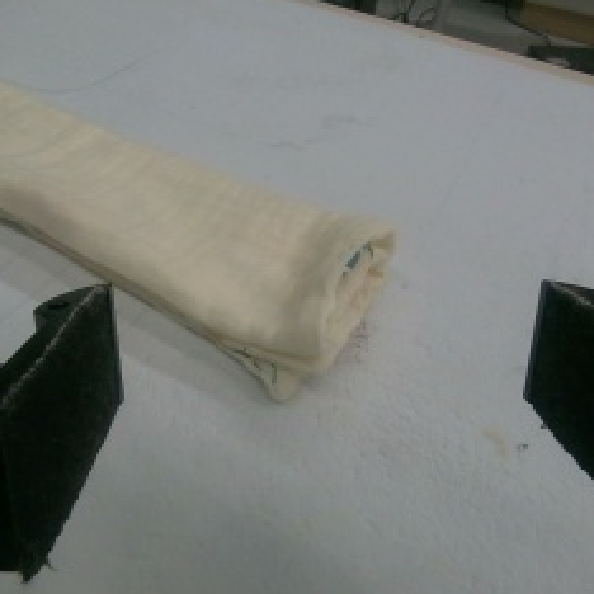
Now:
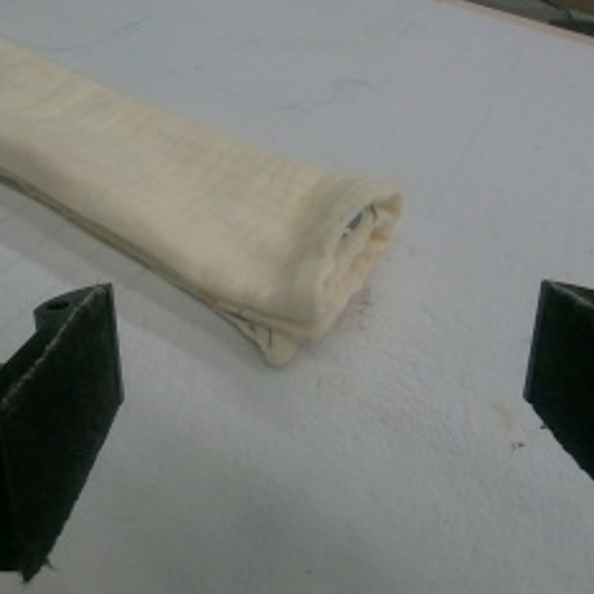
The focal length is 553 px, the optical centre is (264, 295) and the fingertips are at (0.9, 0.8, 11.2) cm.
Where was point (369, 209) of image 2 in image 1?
[366, 247]
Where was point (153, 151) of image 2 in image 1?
[156, 193]
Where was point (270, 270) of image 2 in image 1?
[274, 308]
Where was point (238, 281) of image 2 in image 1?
[243, 320]
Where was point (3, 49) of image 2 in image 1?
[5, 94]
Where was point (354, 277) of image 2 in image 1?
[353, 313]
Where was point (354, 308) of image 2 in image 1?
[351, 342]
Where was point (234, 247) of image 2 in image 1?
[238, 287]
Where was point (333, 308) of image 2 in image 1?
[335, 344]
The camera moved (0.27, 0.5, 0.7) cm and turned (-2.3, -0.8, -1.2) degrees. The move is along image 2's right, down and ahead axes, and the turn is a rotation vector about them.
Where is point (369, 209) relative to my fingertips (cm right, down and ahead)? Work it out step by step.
In image 1: (366, 247)
Lens distortion: small
Without the rotation = (366, 247) rotated by (2.3, 0.8, 1.2) degrees = (376, 227)
Shift in y = 227 − 209 = 18 px
Pixels from centre = 227 − 295 = -68 px
Depth = (focal length × move down − pixels from centre × move ahead) / shift = (553 × 0.5 − (-68) × 0.7) / 18 = (276.5 − (-47.6)) / 18 = 324.1 / 18 = 18.0 cm
Right of the camera = (x − centre x) × depth / focal length = (369 − 264) × 18.0 / 553 = 3.4 cm
Down from the camera = (y − centre y) × depth / focal length = (209 − 295) × 18.0 / 553 = -2.8 cm
Offset = (right, down, depth) − fingertips = (3.4, -2.8, 18.0) − (0.9, 0.8, 11.2) = (2.5, -3.6, 6.8) cm
Between the fingers? no
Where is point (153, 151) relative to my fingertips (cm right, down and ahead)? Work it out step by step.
In image 1: (156, 193)
Lens distortion: small
Without the rotation = (156, 193) rotated by (2.3, 0.8, 1.2) degrees = (166, 168)
Shift in y = 168 − 151 = 17 px
Pixels from centre = 168 − 295 = -127 px
Depth = (focal length × move down − pixels from centre × move ahead) / shift = (553 × 0.5 − (-127) × 0.7) / 17 = (276.5 − (-88.9)) / 17 = 365.4 / 17 = 21.5 cm
Right of the camera = (x − centre x) × depth / focal length = (153 − 264) × 21.5 / 553 = -4.3 cm
Down from the camera = (y − centre y) × depth / focal length = (151 − 295) × 21.5 / 553 = -5.6 cm
Offset = (right, down, depth) − fingertips = (-4.3, -5.6, 21.5) − (0.9, 0.8, 11.2) = (-5.2, -6.4, 10.3) cm
Between the fingers? no
